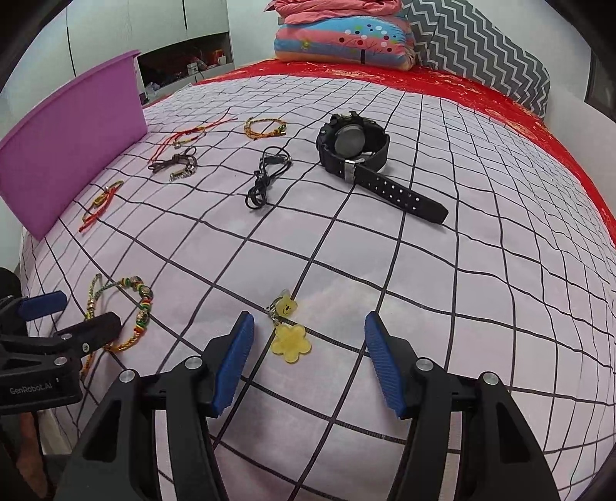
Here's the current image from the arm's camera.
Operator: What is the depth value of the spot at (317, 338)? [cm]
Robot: 11.9 cm
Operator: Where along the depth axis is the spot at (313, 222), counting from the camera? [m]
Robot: 0.163 m
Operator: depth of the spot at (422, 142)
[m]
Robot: 0.252 m
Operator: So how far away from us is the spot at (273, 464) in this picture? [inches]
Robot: 3.2 in
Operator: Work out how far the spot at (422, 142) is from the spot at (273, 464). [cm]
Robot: 34.6 cm
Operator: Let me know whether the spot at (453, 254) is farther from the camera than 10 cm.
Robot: yes
